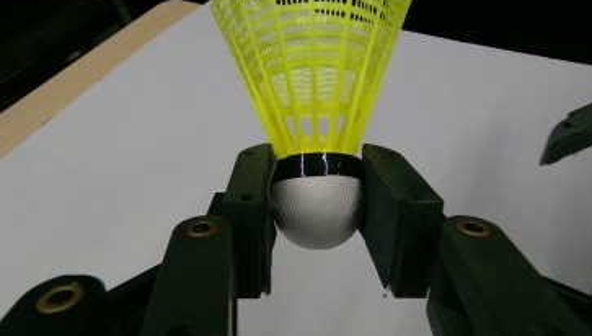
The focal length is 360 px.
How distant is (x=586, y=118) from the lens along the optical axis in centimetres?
14.8

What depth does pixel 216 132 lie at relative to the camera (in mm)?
295

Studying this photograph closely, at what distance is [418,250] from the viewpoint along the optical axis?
0.08 meters

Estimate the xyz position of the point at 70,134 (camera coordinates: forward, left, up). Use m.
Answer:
(0.305, 0.196, 0.029)

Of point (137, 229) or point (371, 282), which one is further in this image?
point (137, 229)

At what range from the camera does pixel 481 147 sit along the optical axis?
0.865 feet

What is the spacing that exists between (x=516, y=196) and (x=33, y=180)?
0.36 metres

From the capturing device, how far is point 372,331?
0.19m

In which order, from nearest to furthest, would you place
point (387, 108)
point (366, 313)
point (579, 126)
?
point (579, 126)
point (366, 313)
point (387, 108)

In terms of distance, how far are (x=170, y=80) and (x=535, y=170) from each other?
317 millimetres

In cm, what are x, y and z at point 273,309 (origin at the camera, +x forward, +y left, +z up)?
(20.2, 1.3, -8.1)

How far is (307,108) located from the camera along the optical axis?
3.31 inches

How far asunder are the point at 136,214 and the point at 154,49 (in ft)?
0.68

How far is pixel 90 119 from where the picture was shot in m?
0.32

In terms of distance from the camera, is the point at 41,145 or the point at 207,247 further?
the point at 41,145

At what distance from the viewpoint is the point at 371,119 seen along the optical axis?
0.29 meters

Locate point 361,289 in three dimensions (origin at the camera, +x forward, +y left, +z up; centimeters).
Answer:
(20.6, -3.8, -7.1)

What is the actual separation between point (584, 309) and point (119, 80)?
380 millimetres

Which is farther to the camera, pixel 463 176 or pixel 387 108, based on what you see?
pixel 387 108

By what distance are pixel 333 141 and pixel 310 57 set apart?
0.066 feet

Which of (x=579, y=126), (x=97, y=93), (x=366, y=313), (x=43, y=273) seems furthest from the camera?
(x=97, y=93)

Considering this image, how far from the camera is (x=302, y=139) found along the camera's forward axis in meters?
0.09

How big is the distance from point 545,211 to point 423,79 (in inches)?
5.83
